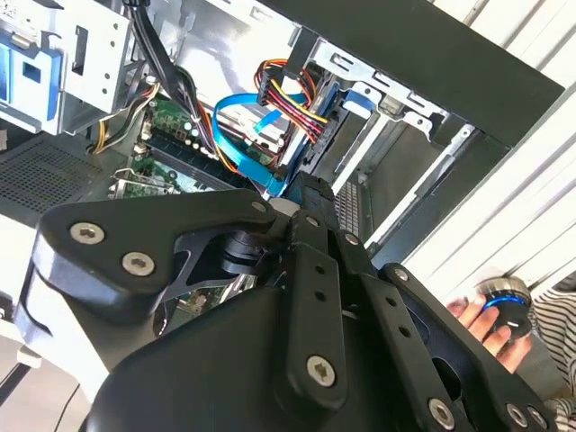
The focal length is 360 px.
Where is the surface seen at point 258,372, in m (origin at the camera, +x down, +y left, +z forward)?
(0.030, 0.005, 0.068)

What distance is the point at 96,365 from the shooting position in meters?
0.064

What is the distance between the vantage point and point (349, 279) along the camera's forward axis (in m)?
0.111

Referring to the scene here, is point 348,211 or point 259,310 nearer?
point 259,310

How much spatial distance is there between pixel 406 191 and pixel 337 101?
2.85 inches

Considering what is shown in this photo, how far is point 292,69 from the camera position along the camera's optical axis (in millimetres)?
191

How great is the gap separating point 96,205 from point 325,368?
6.2cm

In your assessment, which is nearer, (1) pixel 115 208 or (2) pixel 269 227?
(1) pixel 115 208

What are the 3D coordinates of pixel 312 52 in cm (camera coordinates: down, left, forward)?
(-8.4, -1.4, 18.6)

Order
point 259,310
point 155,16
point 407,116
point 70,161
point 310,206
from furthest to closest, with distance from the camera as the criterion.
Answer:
point 70,161 → point 155,16 → point 407,116 → point 310,206 → point 259,310

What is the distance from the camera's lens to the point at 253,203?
119 millimetres

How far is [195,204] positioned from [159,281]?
0.033 meters

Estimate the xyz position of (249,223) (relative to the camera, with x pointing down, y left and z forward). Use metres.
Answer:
(0.003, 0.011, 0.109)

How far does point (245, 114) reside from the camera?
0.335 metres

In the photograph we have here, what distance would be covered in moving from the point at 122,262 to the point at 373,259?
0.660 feet

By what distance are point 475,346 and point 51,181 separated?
1.269 ft

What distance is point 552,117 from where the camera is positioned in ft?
1.117

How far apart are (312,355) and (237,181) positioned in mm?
334

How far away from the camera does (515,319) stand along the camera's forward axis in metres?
0.429

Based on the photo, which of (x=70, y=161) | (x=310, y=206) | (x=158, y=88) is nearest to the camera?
(x=310, y=206)

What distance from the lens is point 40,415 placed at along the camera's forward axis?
1.607m

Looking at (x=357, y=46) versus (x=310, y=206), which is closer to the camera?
(x=310, y=206)

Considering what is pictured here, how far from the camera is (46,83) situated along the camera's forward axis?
0.214 m
